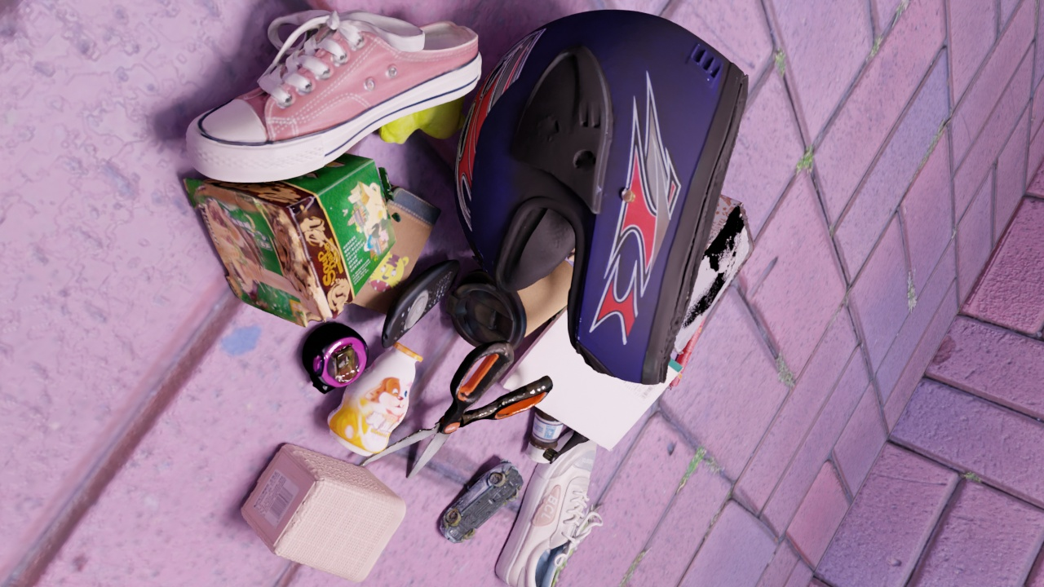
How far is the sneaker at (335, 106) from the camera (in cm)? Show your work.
Edge pixels: (194, 167), (471, 30)
Actual size parallel to the image plane ≈ 22.6 cm
Size in pixels = √((471 − 194)² + (167 − 30)²) = 309 px
Focal length ≈ 750 px
Distance = focal length × actual size / size in pixels = 750 × 22.6 / 309 = 54.9 cm
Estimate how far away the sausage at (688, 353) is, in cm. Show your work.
Edge pixels: (703, 318), (674, 387)
Actual size parallel to the image plane ≈ 11.8 cm
Size in pixels = √((703 − 674)² + (387 − 318)²) = 75 px
Distance = focal length × actual size / size in pixels = 750 × 11.8 / 75 = 118.0 cm
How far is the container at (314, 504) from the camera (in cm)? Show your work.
Edge pixels: (259, 477), (383, 551)
Actual size parallel to the image plane ≈ 13.6 cm
Size in pixels = √((383 − 259)² + (551 − 477)²) = 144 px
Distance = focal length × actual size / size in pixels = 750 × 13.6 / 144 = 70.8 cm
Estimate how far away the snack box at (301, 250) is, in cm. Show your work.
Edge pixels: (187, 196), (386, 197)
Actual size parallel to the image plane ≈ 15.5 cm
Size in pixels = √((386 − 187)² + (197 − 196)²) = 199 px
Distance = focal length × actual size / size in pixels = 750 × 15.5 / 199 = 58.4 cm
